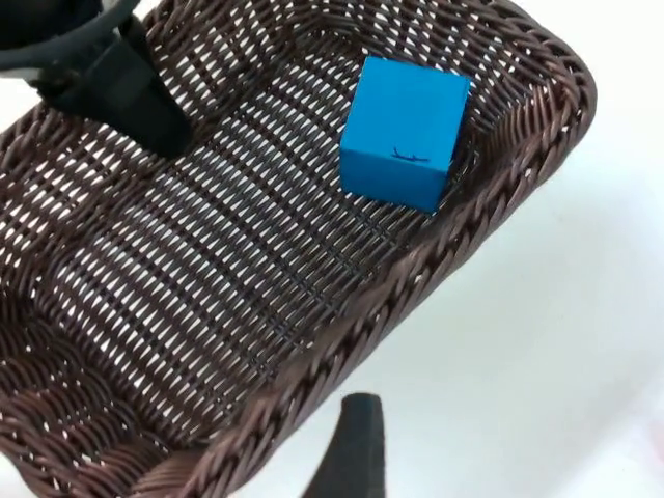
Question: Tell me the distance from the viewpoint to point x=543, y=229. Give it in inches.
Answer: 18.8in.

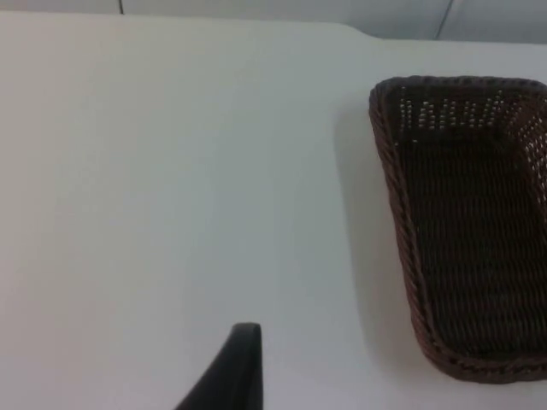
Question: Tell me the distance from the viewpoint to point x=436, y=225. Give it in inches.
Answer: 18.9in.

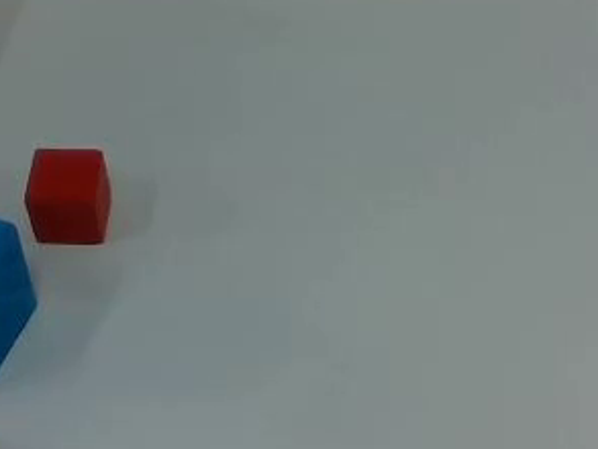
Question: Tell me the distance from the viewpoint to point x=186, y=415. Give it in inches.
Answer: 18.8in.

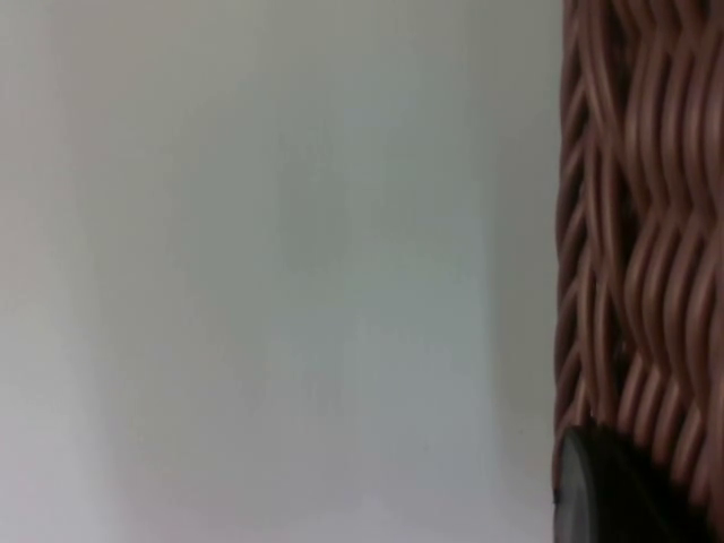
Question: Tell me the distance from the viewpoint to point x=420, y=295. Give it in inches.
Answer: 9.8in.

